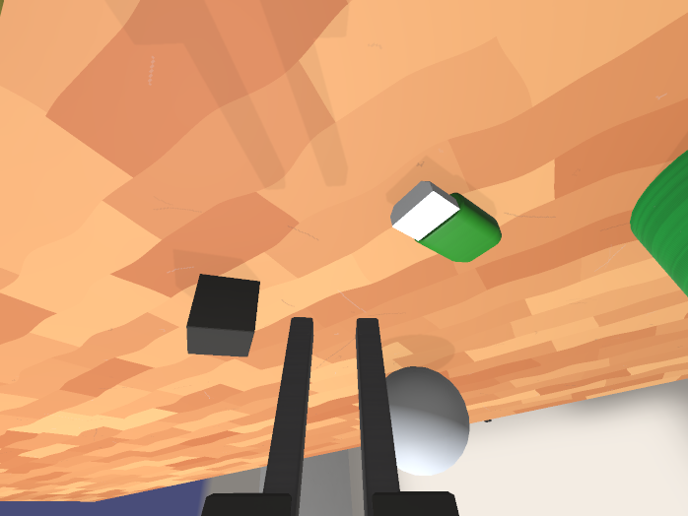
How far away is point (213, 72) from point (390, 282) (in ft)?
0.397

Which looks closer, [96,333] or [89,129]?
[89,129]

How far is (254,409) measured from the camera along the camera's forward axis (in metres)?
0.328

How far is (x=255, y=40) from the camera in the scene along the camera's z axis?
85mm

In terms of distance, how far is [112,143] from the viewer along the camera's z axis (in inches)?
4.08

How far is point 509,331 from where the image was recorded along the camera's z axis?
23.2cm

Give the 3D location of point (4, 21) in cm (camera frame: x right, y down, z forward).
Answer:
(-8.0, -5.6, 7.8)

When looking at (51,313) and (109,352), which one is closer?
(51,313)

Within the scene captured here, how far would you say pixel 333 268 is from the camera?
0.528 feet

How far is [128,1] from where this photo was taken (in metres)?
0.077

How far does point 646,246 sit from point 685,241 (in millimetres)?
27

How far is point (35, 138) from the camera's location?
0.101 metres

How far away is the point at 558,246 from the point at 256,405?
0.287m

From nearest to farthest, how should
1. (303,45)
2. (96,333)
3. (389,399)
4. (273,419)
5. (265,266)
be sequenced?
1. (303,45)
2. (265,266)
3. (96,333)
4. (389,399)
5. (273,419)

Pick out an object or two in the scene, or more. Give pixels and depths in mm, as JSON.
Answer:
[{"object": "plug", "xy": [446, 223], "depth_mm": 125}, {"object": "cube", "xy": [223, 316], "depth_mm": 147}, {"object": "ball", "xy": [426, 420], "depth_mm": 218}]

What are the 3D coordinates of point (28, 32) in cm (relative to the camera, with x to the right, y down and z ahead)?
(-7.6, -5.4, 8.0)

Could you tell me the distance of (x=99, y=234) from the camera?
0.133 metres

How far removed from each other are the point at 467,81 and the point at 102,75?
101 mm
